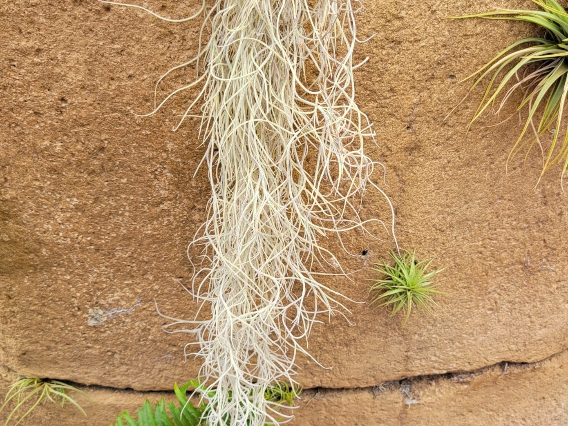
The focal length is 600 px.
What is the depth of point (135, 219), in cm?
55.4
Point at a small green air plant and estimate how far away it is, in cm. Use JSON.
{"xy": [36, 396], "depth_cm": 65.2}
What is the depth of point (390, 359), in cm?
62.6
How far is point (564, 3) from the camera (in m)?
0.507
